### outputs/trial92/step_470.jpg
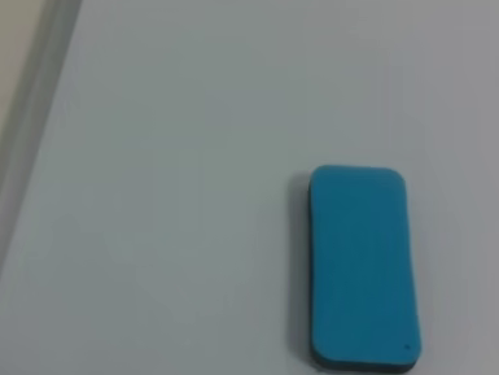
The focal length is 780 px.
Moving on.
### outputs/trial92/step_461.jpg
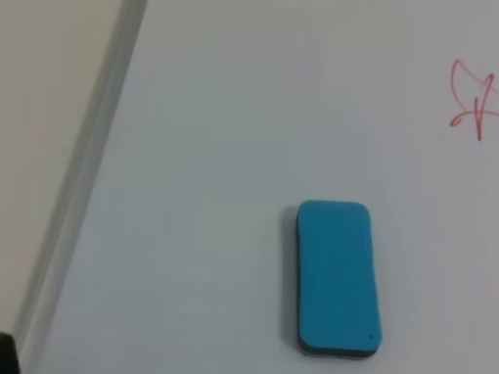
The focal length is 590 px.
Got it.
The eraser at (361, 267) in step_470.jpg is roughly five centimetres across.
